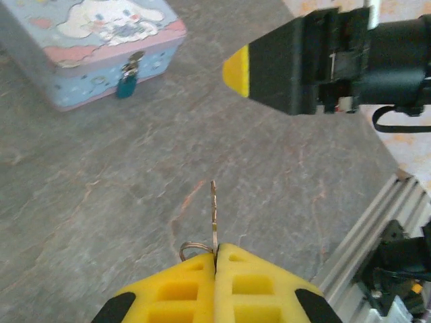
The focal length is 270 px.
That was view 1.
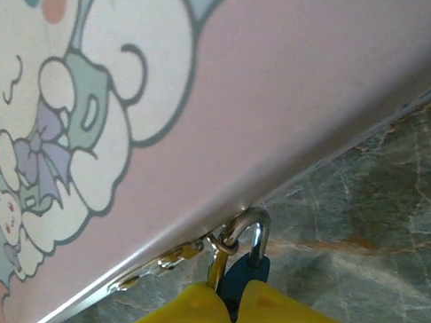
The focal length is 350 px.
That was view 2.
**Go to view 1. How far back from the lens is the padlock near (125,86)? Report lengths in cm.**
Approximately 31.4 centimetres.

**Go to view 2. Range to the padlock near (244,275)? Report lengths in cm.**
About 9.3 centimetres from the camera.

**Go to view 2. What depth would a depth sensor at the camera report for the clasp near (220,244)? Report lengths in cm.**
I'd estimate 8.2 centimetres.

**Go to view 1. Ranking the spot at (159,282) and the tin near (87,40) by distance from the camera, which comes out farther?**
The tin near (87,40) is further away.

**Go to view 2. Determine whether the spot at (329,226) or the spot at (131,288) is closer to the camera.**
Closer: the spot at (329,226)

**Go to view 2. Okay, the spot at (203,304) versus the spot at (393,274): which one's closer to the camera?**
The spot at (203,304) sits closer.

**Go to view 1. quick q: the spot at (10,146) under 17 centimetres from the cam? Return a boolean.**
False

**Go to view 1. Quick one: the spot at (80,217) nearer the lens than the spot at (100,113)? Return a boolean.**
True

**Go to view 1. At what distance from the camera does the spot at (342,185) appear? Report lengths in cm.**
It's 48.9 centimetres away.

